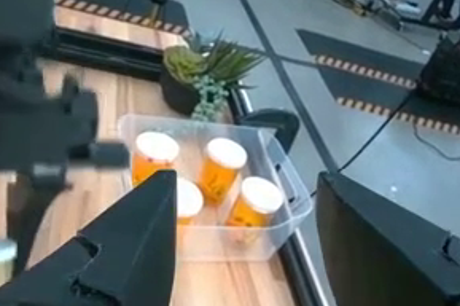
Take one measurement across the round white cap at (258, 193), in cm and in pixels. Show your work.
True size ≈ 4.5 cm
Edge pixels: (242, 185), (280, 204)
Size in pixels = √((280 − 242)² + (204 − 185)²) = 42 px
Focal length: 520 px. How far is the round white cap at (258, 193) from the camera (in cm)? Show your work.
Depth = focal length × true size ÷ size in pixels = 520 × 4.5 ÷ 42 = 55.7 cm
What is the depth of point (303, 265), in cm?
55.3
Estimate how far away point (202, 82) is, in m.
0.710
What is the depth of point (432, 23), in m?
4.818
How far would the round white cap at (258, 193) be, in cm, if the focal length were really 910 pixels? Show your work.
Depth = focal length × true size ÷ size in pixels = 910 × 4.5 ÷ 42 = 97.5 cm
